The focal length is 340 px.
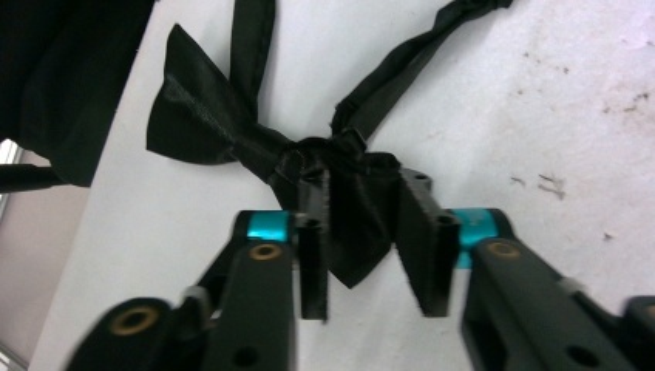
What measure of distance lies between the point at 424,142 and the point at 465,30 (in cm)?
3.9

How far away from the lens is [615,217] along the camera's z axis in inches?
3.88

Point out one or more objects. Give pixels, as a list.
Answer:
- bow tie [201,122]

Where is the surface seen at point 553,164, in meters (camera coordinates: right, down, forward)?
(0.069, -0.006, 0.102)

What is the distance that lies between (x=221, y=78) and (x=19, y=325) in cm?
149.1

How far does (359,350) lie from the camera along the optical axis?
0.118m

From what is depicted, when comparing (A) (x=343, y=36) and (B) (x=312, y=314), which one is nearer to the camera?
(B) (x=312, y=314)

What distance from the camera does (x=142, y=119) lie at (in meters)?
0.140

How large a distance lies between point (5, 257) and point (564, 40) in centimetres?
156.8

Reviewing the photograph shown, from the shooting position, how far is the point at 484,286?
63 millimetres

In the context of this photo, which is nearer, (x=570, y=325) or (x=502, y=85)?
(x=570, y=325)

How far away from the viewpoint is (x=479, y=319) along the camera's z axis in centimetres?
6.6

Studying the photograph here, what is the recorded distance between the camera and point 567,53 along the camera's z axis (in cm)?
10.1

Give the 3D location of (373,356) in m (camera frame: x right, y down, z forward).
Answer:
(0.016, 0.060, 0.117)

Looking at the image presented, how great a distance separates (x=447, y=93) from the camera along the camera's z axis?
0.360ft

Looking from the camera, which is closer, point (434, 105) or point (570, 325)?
point (570, 325)

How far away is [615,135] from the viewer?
98mm

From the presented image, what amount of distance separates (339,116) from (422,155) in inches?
1.20
